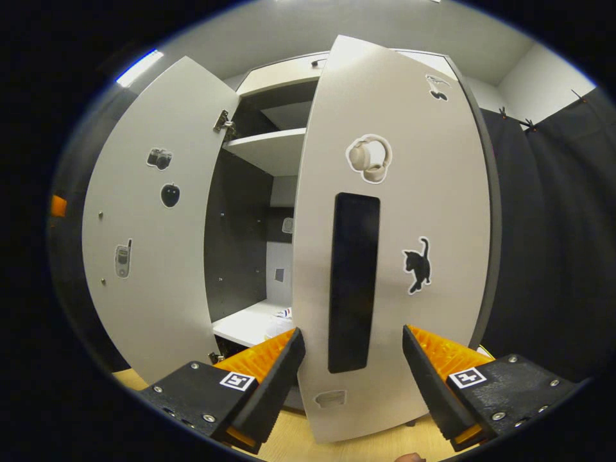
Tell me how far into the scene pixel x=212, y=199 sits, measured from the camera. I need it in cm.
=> 38.6 centimeters
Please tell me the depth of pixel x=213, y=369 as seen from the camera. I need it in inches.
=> 2.8 inches
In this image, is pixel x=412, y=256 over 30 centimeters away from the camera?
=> no
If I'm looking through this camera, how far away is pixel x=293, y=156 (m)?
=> 0.436 meters
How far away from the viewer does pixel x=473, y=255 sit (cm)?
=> 15.1 centimeters
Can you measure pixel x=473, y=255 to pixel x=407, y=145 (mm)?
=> 137 millimeters
